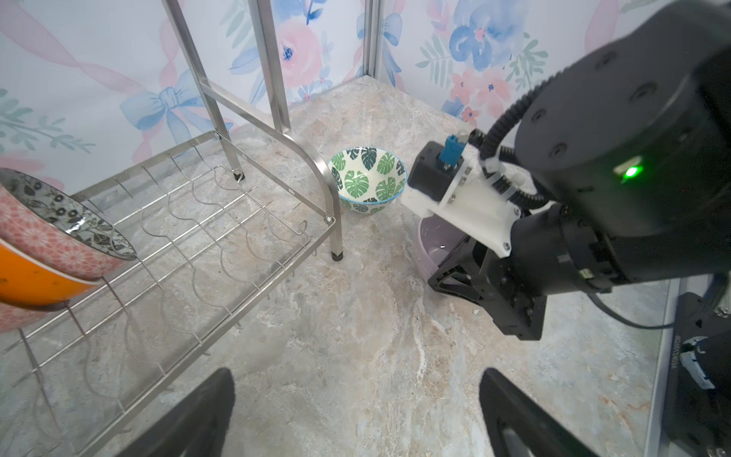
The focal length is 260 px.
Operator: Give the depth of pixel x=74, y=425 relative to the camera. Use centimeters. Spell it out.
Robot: Twenty-four centimetres.
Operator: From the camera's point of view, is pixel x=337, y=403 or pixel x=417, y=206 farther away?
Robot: Pixel x=337, y=403.
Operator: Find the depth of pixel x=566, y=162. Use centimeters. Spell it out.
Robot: Ten centimetres.
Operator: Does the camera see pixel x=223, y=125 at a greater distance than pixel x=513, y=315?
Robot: Yes.
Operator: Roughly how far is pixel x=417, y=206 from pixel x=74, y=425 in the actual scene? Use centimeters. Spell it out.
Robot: Thirty-seven centimetres.
